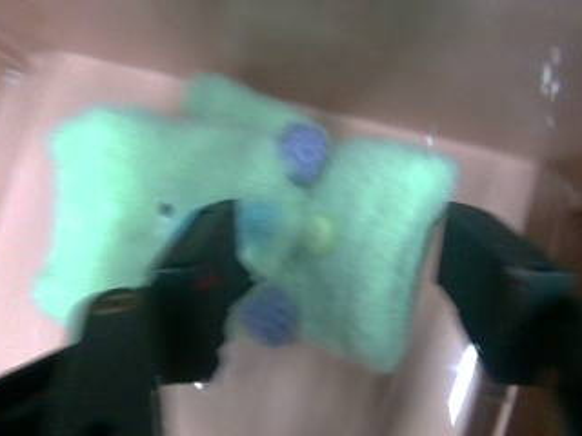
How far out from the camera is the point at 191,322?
0.071 m

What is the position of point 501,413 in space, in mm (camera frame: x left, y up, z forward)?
(-68, -63, 124)

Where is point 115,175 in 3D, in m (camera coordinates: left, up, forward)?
(0.044, 0.011, 0.100)

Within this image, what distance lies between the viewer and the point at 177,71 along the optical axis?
0.520 feet

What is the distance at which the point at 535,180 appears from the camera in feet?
0.421

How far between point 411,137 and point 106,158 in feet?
0.324

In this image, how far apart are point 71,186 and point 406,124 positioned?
0.343 feet

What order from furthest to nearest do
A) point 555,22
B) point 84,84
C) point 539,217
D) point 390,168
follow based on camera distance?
point 84,84 → point 539,217 → point 390,168 → point 555,22

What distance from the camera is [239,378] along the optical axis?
5.74 inches

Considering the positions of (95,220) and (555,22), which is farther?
(95,220)

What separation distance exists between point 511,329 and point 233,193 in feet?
0.215

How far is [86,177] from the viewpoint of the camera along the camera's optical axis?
0.332 feet

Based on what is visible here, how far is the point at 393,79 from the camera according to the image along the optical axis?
0.364ft

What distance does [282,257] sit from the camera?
0.102m

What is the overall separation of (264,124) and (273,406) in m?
0.100

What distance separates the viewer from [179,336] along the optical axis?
0.072 m

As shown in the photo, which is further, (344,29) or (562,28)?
(344,29)

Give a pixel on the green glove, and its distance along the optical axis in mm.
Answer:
(366,240), 95 mm
